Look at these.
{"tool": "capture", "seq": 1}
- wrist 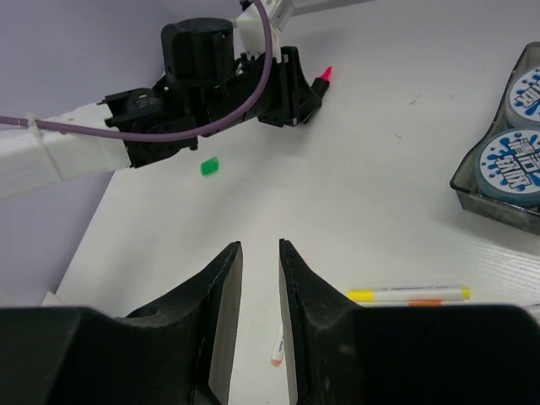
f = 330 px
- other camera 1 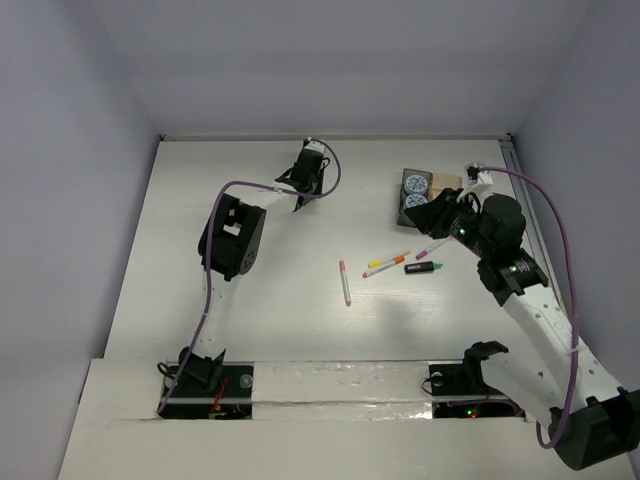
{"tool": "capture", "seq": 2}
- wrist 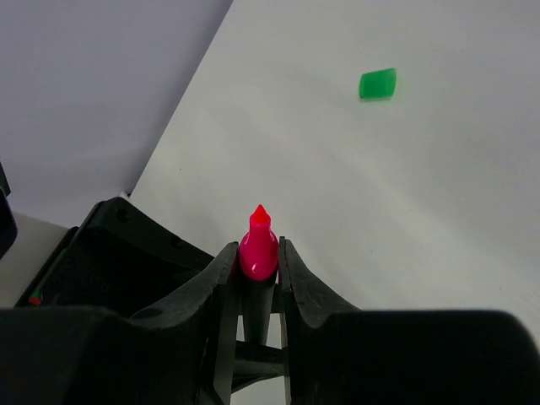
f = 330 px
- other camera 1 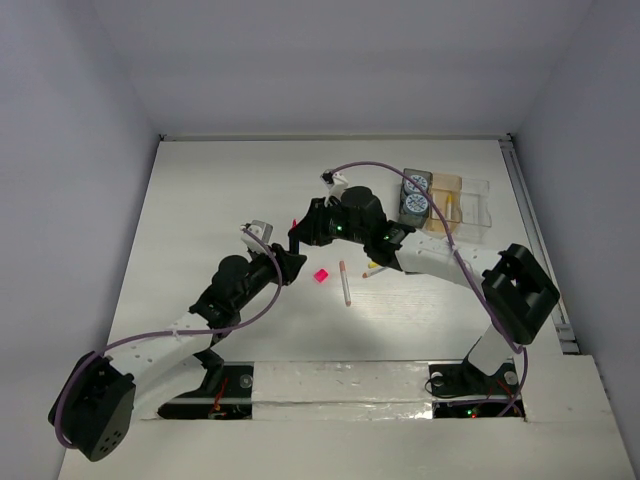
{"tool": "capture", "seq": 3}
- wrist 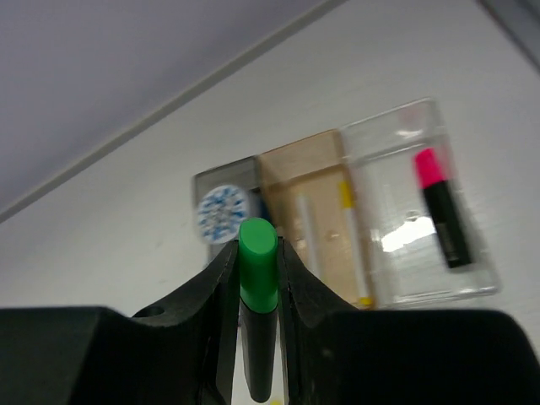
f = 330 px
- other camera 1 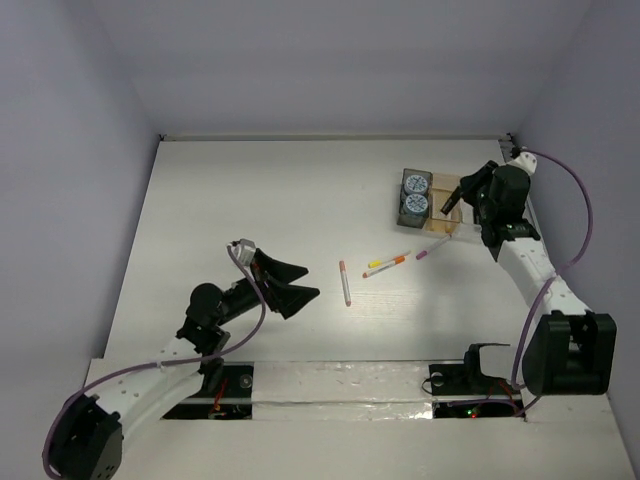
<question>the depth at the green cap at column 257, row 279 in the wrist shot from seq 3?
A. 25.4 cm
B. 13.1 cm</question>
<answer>B</answer>
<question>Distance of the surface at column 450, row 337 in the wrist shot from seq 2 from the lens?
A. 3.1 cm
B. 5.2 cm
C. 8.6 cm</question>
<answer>A</answer>
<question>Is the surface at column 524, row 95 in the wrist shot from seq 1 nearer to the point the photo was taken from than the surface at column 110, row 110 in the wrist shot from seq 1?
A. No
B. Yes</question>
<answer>B</answer>
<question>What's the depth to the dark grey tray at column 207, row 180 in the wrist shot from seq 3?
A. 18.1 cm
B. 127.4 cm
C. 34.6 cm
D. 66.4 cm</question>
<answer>C</answer>
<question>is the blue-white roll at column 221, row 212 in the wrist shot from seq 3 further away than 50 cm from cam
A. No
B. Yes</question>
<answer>A</answer>
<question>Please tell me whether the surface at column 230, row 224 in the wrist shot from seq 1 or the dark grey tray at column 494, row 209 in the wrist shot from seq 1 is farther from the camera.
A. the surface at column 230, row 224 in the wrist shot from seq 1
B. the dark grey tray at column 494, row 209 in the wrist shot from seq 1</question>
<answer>A</answer>
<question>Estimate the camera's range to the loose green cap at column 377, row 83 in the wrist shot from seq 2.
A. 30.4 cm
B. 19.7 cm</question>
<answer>A</answer>
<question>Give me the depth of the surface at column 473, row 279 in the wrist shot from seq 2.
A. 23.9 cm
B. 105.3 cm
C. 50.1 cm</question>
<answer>A</answer>
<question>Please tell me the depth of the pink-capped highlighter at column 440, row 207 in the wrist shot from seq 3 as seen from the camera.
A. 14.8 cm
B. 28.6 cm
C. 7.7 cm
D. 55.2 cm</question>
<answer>B</answer>
